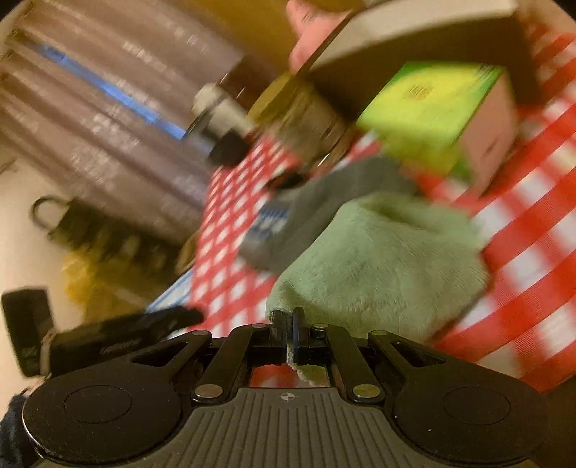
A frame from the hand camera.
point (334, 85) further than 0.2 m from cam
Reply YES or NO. YES
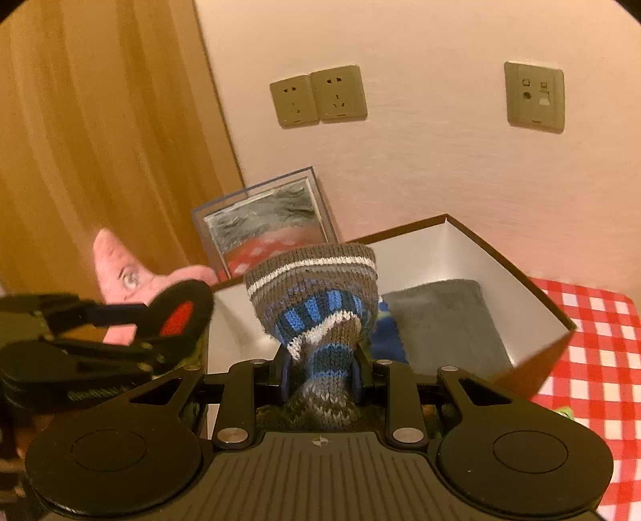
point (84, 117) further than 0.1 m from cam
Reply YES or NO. YES
